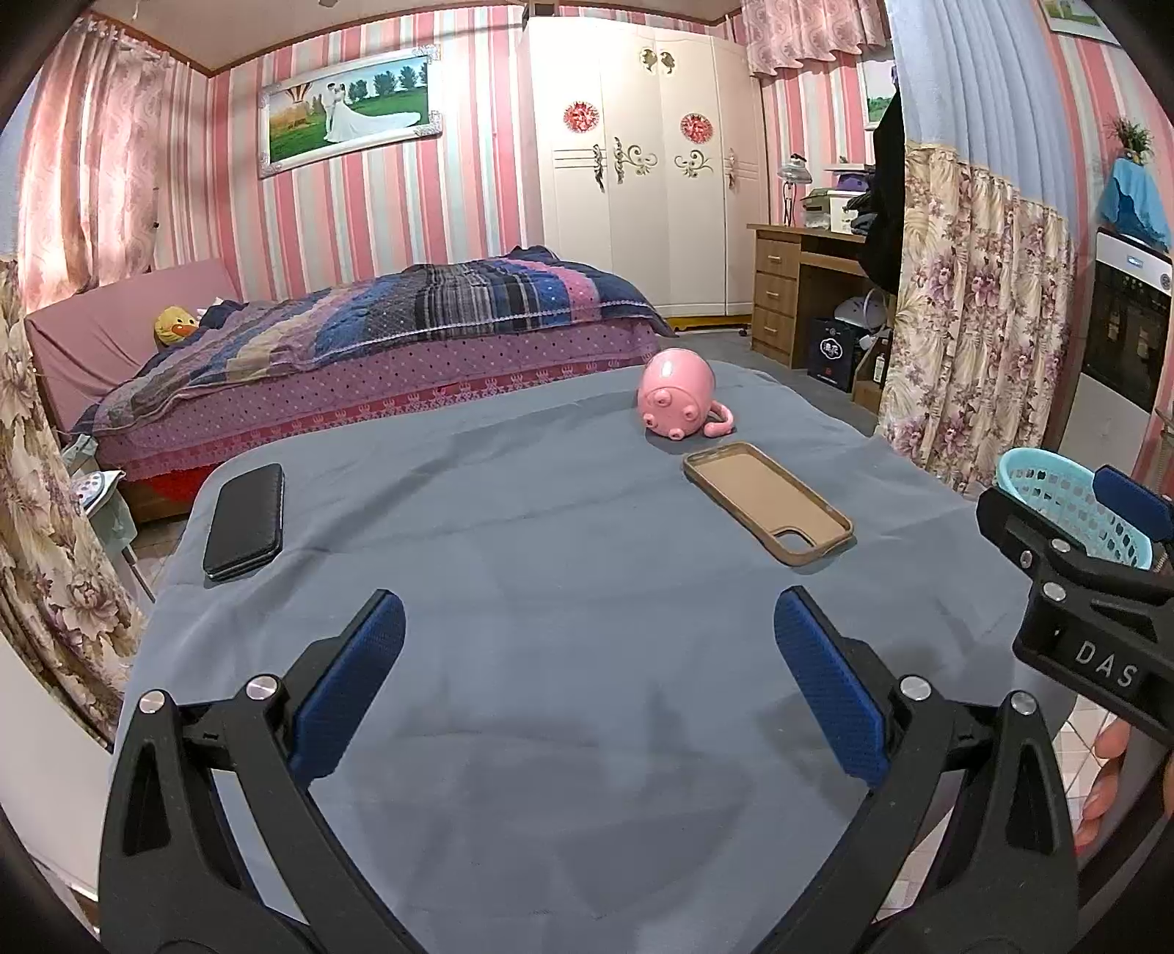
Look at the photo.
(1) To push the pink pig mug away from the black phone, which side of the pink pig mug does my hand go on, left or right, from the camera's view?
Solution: left
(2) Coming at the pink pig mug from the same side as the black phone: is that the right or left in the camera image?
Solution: left
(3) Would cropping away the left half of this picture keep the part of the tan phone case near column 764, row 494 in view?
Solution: yes
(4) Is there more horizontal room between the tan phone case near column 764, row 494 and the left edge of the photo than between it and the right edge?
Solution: yes
